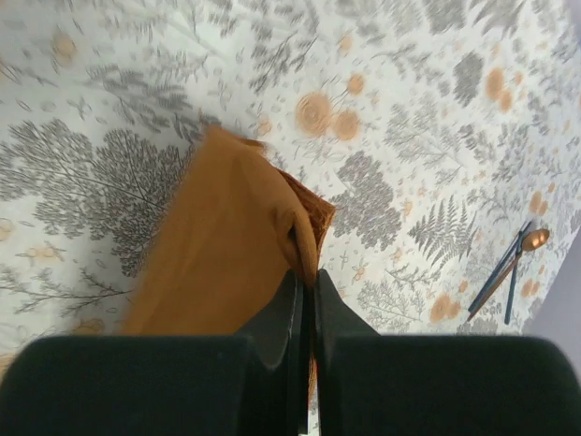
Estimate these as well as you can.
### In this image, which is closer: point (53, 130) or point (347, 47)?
point (53, 130)

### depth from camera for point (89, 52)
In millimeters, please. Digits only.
254

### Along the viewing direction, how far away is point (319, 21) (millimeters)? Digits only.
334

